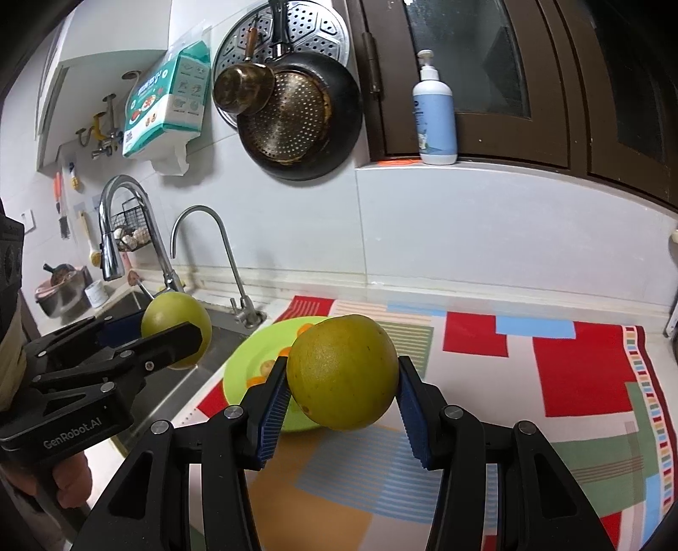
Which has the lower depth value, the surface at (330, 453) or the surface at (272, 105)? Answer: The surface at (330, 453).
Say the depth of the surface at (413, 131). [centimeters] No need to be exact. Don't use digits. Answer: Thirty-seven centimetres.
Which of the surface at (308, 301) and the surface at (381, 370) is at the greater distance from the camera? Answer: The surface at (308, 301).
